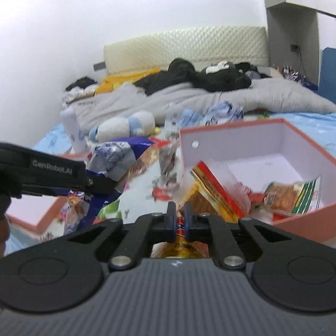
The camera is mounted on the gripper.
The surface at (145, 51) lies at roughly 180 cm from the camera.
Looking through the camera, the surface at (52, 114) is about 171 cm away.
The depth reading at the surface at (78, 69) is 205 cm.
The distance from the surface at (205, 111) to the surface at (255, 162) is 37 cm.
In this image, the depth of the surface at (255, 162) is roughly 51 cm.
